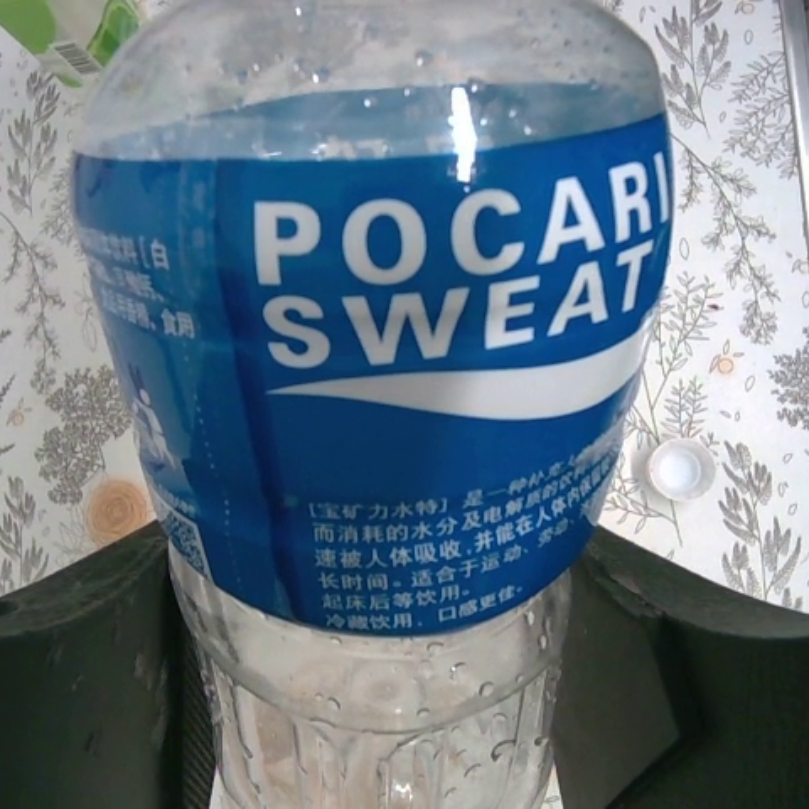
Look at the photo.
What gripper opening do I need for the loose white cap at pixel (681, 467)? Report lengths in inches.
1.3 inches

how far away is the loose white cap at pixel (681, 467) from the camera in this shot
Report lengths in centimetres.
32.1 centimetres

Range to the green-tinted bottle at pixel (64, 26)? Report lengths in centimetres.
34.4 centimetres

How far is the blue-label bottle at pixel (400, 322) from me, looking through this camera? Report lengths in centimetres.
5.3 centimetres

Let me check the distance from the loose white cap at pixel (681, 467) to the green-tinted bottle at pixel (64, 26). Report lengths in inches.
15.4 inches

